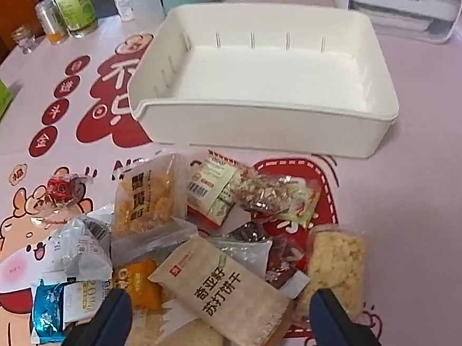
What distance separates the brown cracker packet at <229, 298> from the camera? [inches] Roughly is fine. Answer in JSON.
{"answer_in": 10}
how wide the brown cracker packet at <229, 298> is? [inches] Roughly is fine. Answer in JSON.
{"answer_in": 2}
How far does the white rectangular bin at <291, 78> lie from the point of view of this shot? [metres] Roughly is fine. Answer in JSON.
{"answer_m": 0.45}
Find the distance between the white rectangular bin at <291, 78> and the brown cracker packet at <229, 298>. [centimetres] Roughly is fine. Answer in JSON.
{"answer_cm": 34}
